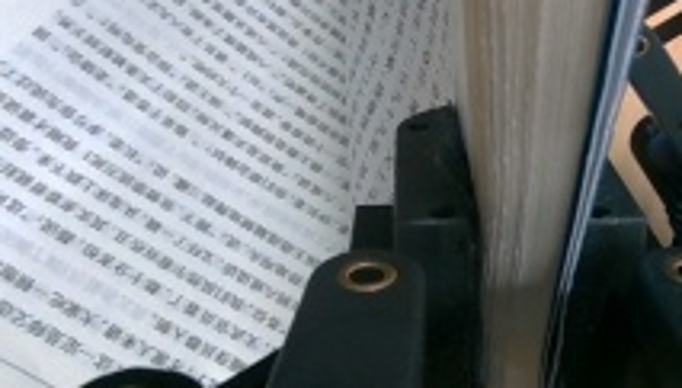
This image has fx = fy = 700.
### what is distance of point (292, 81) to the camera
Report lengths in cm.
The camera is 23.5cm from point (292, 81).

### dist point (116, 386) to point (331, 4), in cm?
About 20.4cm.

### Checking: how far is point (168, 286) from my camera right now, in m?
It's roughly 0.198m from the lens.

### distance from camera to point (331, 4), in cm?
About 25.1cm.

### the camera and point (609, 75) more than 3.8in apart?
No

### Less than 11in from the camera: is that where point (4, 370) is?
Yes

